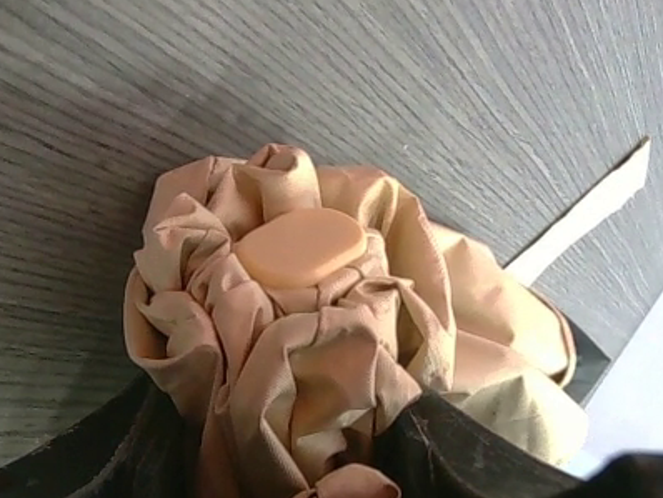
Estimate the true distance between the point at x=87, y=227 and the beige umbrella at x=297, y=327. A rough figure will do.
0.05 meters

What's the length of the vector from the point at x=117, y=453 to the point at x=199, y=95?
A) 0.04 meters
B) 0.19 meters
C) 0.11 meters
D) 0.07 meters
D

Range to the beige umbrella at x=297, y=327?
A) 0.13 meters
B) 0.06 meters
C) 0.19 meters
D) 0.09 meters
D

